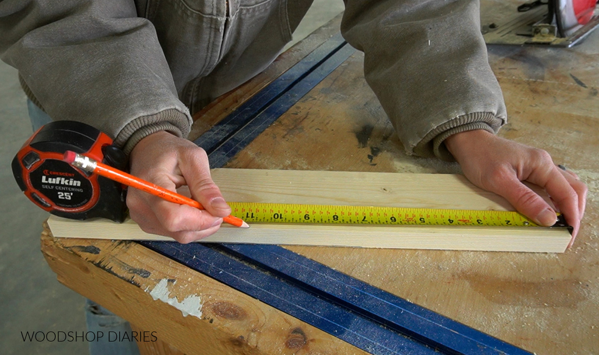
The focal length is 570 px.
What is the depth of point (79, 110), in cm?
52.5
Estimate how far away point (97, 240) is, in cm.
52.9
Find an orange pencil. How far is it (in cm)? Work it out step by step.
Pixel: (138, 183)
Endpoints: (64, 154), (249, 226)
Size in the image = √((249 − 64)² + (226 − 154)²) = 199 px
True size ≈ 15.1 cm
Distance from the camera = focal length × true size ÷ size in the image = 570 × 15.1 ÷ 199 = 43.3 cm
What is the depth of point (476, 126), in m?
0.564
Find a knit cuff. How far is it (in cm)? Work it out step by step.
Pixel: (452, 129)
Endpoints: (414, 152), (494, 116)
Size in the image = √((494 − 414)² + (152 − 116)²) = 88 px
True size ≈ 8.8 cm
Distance from the camera = focal length × true size ÷ size in the image = 570 × 8.8 ÷ 88 = 57.0 cm
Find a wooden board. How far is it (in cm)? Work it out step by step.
Pixel: (353, 197)
Endpoints: (51, 219), (565, 229)
Size in the image = √((565 − 51)² + (229 − 219)²) = 514 px
True size ≈ 48.7 cm
Distance from the camera = focal length × true size ÷ size in the image = 570 × 48.7 ÷ 514 = 54.0 cm
